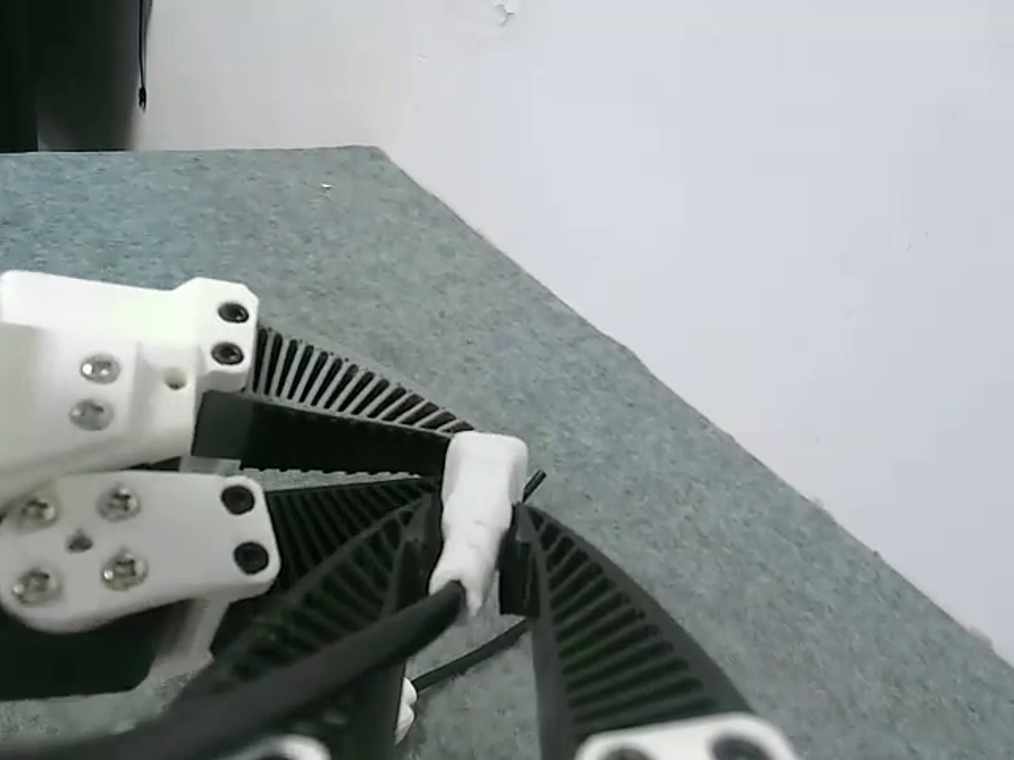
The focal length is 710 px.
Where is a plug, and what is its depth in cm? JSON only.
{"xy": [476, 515], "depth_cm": 11.9}
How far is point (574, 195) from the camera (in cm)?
59.3
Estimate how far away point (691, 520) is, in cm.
45.9
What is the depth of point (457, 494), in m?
0.124
